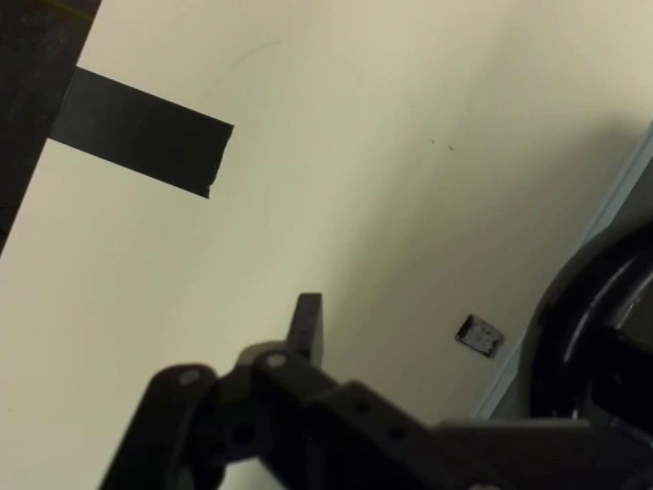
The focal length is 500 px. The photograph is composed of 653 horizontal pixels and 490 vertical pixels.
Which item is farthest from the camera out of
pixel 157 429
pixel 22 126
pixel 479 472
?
pixel 22 126

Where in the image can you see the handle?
(557, 326)

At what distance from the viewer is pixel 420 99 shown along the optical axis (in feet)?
1.02

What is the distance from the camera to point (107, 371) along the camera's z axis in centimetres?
34.5

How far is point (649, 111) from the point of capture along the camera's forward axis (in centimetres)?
29.8

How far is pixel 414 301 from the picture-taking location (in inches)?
12.60

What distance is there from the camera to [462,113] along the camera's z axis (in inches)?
12.21

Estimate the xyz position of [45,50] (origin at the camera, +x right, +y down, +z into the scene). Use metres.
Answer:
(-0.601, -0.418, 1.116)

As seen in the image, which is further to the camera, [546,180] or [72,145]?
[72,145]

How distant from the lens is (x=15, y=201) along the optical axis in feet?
3.77

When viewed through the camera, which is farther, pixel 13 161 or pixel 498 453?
pixel 13 161

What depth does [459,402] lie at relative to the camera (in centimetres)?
32.1

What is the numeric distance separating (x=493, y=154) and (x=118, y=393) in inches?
11.54

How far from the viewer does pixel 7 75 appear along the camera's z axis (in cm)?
112.6

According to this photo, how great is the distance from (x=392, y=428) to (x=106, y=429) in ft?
1.05

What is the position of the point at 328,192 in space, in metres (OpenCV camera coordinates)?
(0.001, -0.034, 0.322)

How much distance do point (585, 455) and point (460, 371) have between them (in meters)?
0.24

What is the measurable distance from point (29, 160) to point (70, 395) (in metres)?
0.96
